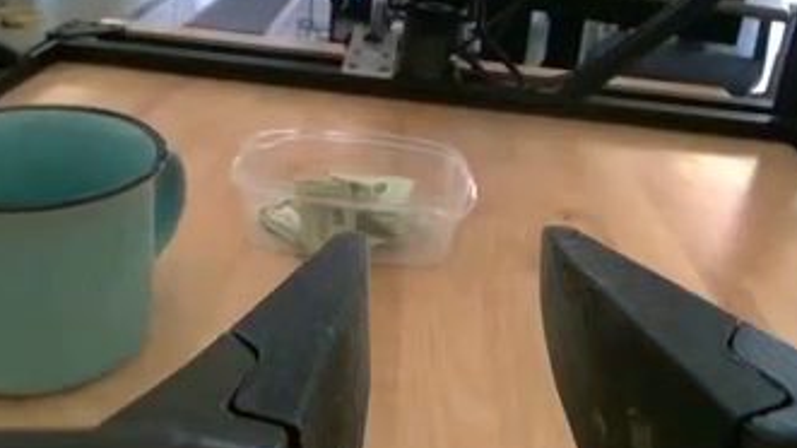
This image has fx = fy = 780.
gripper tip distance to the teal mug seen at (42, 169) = 12.9 inches
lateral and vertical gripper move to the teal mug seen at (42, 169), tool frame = left: 7.0 inches, down: 4.0 inches
